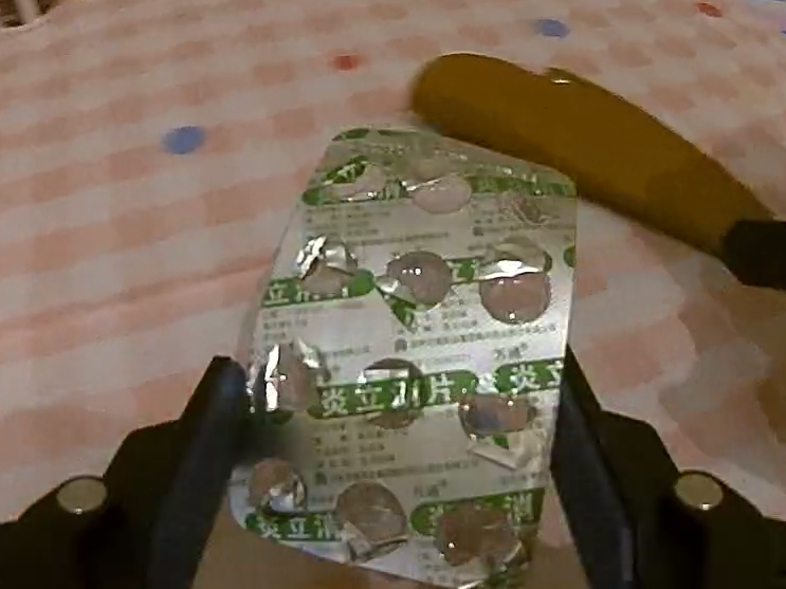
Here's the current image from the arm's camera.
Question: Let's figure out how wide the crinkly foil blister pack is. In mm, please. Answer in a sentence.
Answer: The breadth of the crinkly foil blister pack is about 59 millimeters.

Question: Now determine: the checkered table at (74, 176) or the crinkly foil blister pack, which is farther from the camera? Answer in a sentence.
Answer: Between the checkered table and the crinkly foil blister pack, the one lying at greater depth is the checkered table.

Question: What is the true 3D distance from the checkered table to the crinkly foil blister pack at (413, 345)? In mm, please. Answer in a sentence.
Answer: distance from the checkered table to the crinkly foil blister pack is roughly 149 millimeters

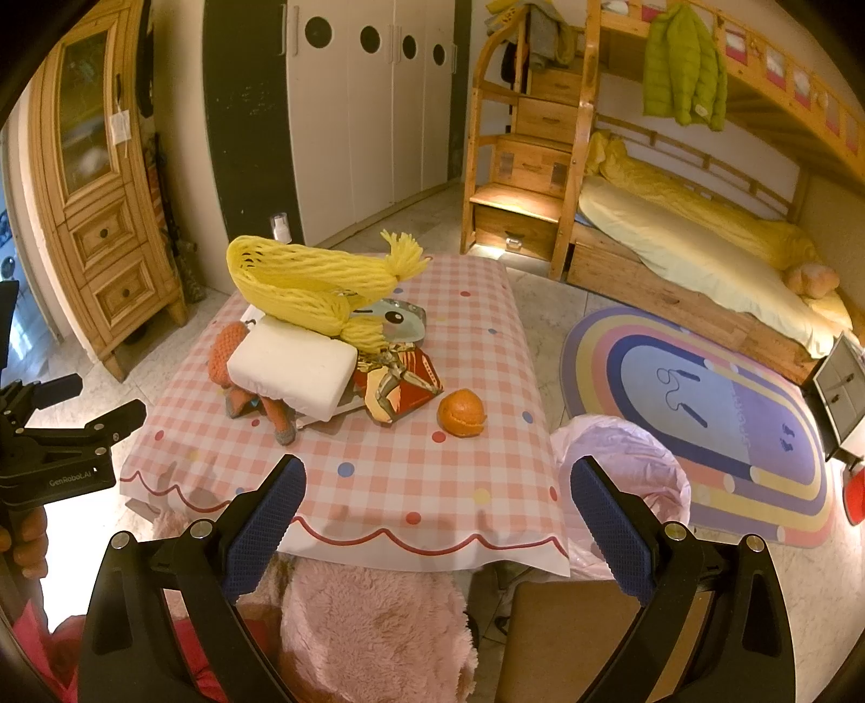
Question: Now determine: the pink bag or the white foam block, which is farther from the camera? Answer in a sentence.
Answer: Between the pink bag and the white foam block, the one lying at greater depth is the pink bag.

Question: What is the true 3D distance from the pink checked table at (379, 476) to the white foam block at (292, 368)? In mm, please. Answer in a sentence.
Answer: distance from the pink checked table to the white foam block is roughly 116 millimeters

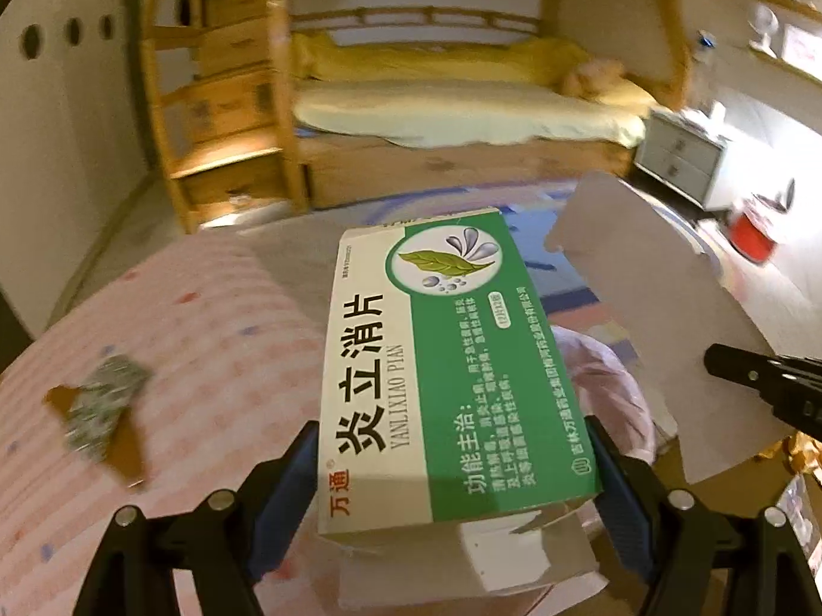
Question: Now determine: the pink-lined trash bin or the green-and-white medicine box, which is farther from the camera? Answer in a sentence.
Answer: Between the pink-lined trash bin and the green-and-white medicine box, the one lying at greater depth is the pink-lined trash bin.

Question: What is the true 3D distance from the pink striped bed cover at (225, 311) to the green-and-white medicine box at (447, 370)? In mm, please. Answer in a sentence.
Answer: distance from the pink striped bed cover to the green-and-white medicine box is roughly 239 millimeters

